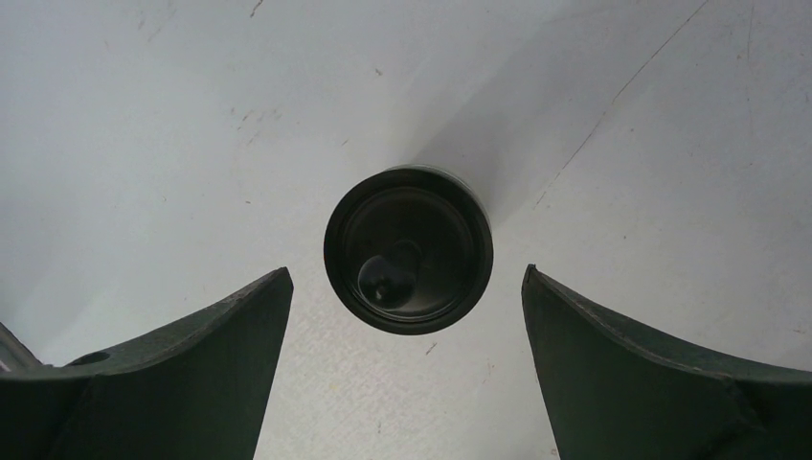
Query: How wide do my fingers need to spread to hold the tiny dark jar in mm? Leave out the unit.
Result: 61
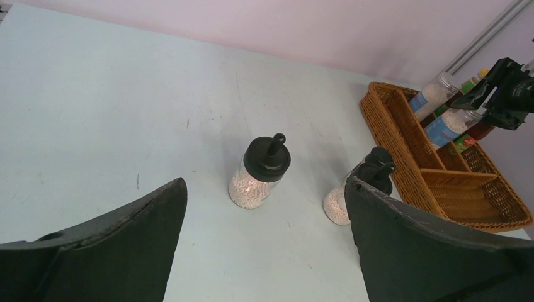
Query: How wide do my fingers need to spread to hold the jar @ column 266, row 162 in mm? Leave out the unit.
Result: 58
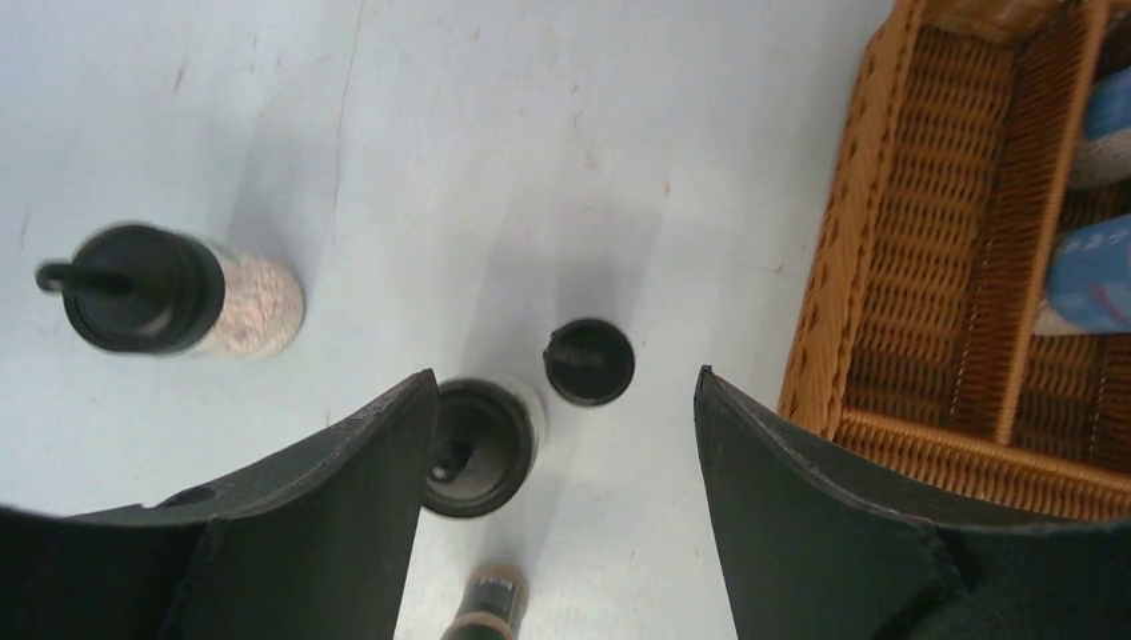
Query: How wide do my fingers need to spread to hold the black-lidded white jar @ column 167, row 296 in mm? Leave out the unit.
Result: 58
